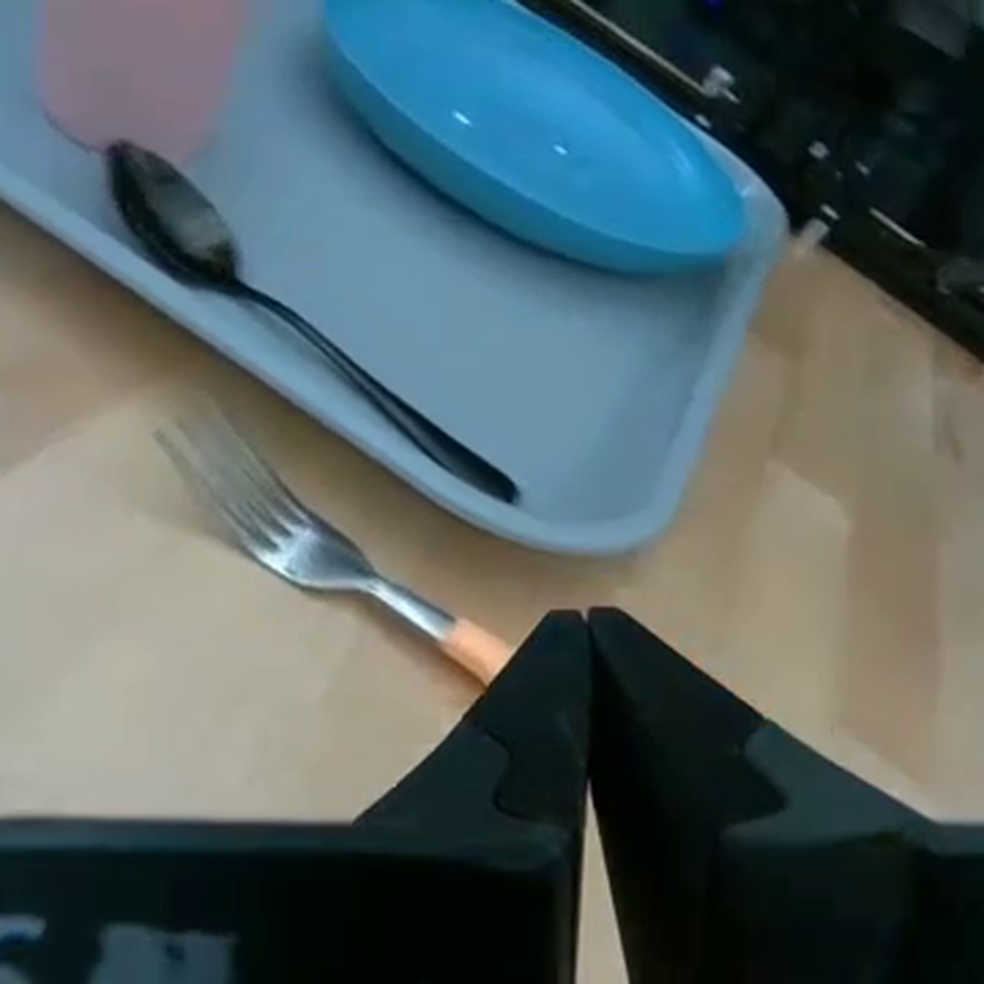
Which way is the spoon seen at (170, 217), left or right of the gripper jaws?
left
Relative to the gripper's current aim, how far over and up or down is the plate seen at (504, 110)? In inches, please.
left 0.2 inches, up 3.6 inches
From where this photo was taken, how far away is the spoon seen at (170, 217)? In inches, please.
~11.2 inches
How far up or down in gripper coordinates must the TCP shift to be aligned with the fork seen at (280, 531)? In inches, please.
down 1.3 inches
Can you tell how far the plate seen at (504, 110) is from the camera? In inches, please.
~19.2 inches
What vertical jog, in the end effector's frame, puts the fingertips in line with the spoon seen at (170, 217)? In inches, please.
up 1.8 inches
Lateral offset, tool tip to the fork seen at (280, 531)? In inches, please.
left 2.7 inches
